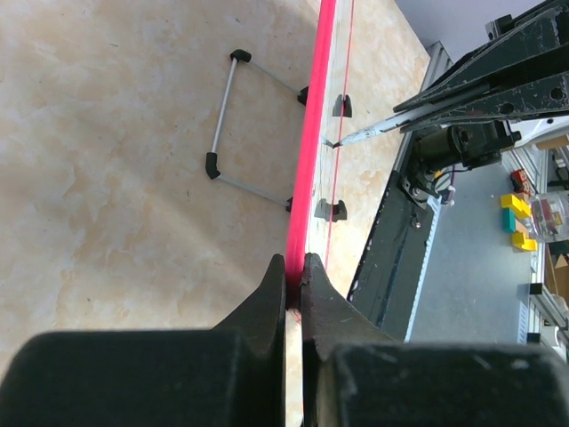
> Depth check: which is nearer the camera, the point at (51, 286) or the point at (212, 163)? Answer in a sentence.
Measured from the camera, the closer of the point at (51, 286) and the point at (212, 163) is the point at (51, 286).
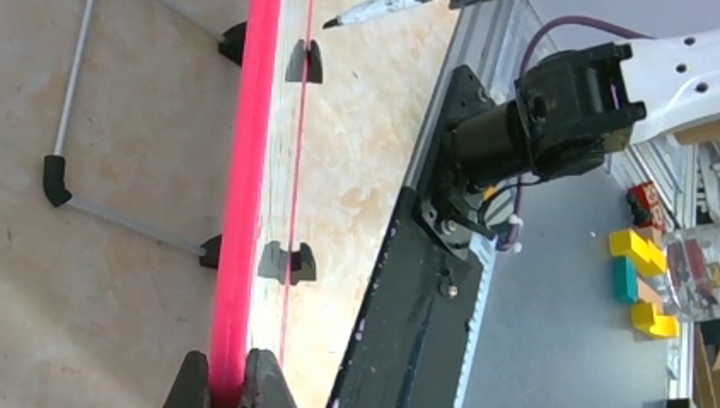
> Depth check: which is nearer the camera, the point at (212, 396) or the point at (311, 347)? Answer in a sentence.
Measured from the camera, the closer of the point at (212, 396) and the point at (311, 347) is the point at (212, 396).
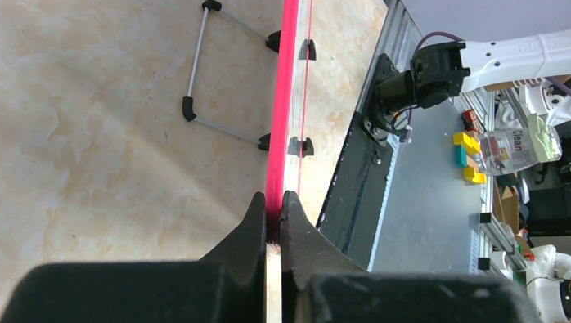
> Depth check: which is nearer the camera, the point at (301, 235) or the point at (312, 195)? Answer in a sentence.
Measured from the camera, the closer of the point at (301, 235) and the point at (312, 195) is the point at (301, 235).
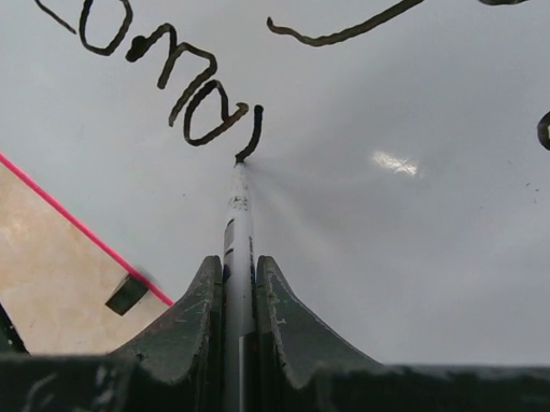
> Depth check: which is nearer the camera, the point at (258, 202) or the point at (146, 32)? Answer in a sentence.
Measured from the camera, the closer of the point at (258, 202) and the point at (146, 32) is the point at (146, 32).
